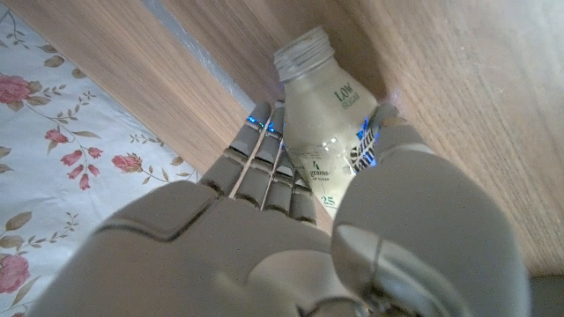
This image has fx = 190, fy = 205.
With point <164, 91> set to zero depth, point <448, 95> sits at -0.092 m.
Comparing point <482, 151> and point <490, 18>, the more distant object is point <482, 151>.
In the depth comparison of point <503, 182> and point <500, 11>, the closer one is point <500, 11>.
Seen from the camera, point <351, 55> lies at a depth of 0.110 m.
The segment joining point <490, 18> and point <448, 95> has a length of 0.031 m.
